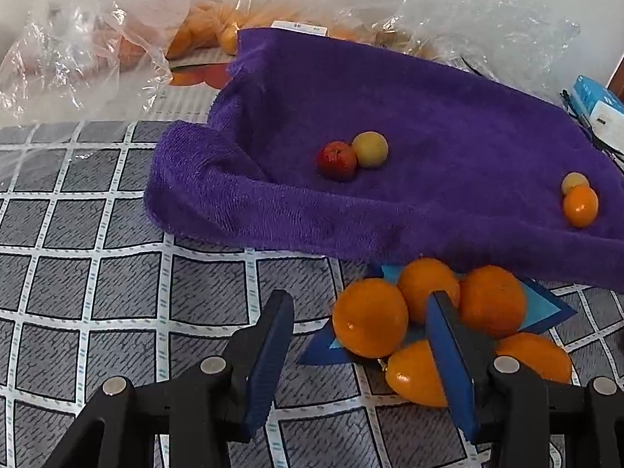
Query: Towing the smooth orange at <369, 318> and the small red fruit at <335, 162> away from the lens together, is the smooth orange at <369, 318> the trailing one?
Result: yes
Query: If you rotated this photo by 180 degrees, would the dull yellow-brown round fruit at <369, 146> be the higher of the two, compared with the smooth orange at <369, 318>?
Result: no
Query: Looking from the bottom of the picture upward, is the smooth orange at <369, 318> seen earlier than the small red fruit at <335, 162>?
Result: yes
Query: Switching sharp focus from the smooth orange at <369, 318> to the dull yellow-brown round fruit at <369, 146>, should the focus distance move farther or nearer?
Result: farther
